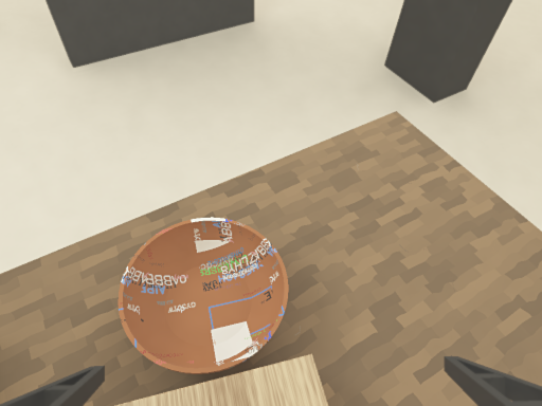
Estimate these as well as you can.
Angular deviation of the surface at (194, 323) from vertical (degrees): 90
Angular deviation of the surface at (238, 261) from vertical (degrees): 53
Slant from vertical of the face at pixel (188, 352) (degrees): 52
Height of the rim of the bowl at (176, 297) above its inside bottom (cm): 3
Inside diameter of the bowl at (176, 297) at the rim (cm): 11
